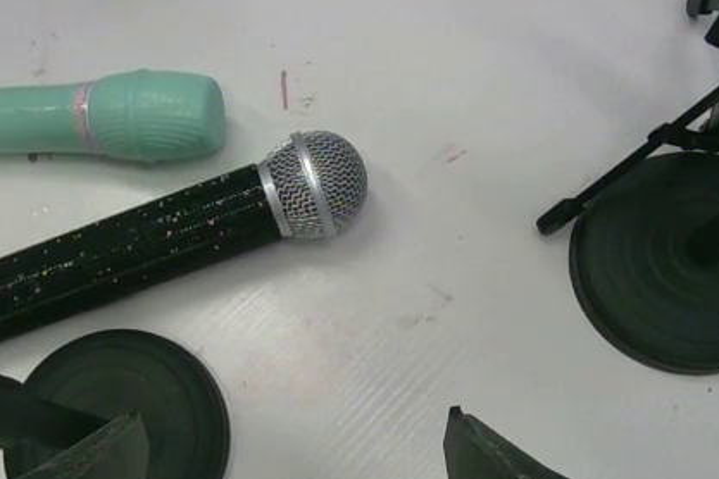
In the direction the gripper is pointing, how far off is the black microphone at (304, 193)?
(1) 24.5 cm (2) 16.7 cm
2
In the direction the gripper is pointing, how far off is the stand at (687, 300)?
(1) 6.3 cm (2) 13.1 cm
2
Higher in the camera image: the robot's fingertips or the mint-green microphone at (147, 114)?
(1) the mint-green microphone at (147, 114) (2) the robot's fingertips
1
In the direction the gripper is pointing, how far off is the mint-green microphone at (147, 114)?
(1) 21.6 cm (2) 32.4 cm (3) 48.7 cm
1
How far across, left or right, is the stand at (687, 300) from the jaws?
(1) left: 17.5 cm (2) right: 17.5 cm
2
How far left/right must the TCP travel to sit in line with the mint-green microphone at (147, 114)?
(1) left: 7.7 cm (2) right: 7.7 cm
1
